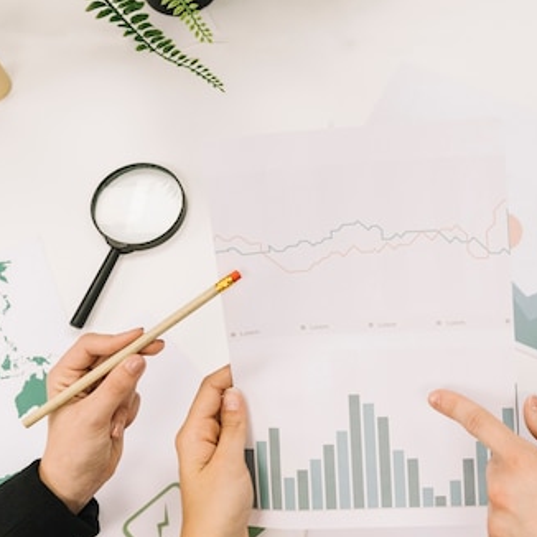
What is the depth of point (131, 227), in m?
1.113
